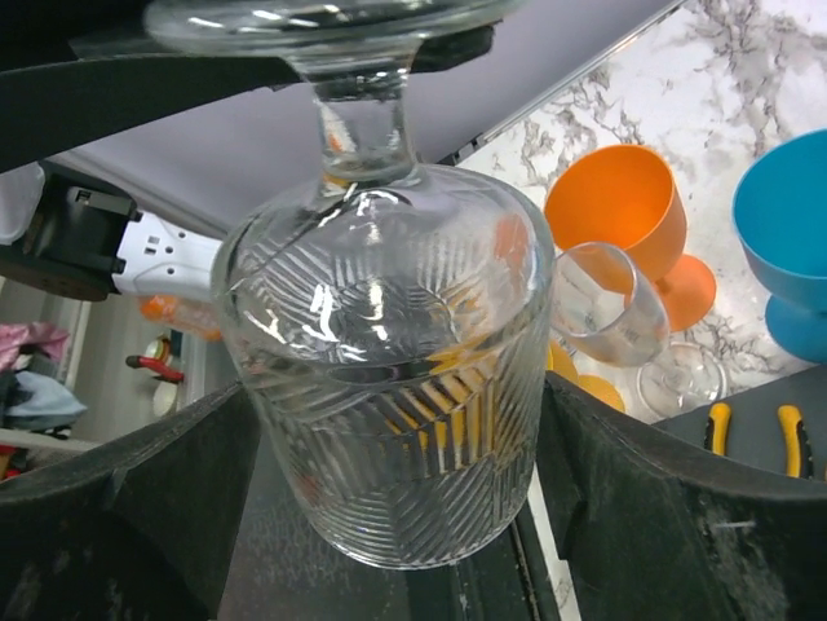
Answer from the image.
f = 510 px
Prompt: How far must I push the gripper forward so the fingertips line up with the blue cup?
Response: 15.5 cm

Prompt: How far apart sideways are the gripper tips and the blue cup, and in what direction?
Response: Right: 22.1 cm

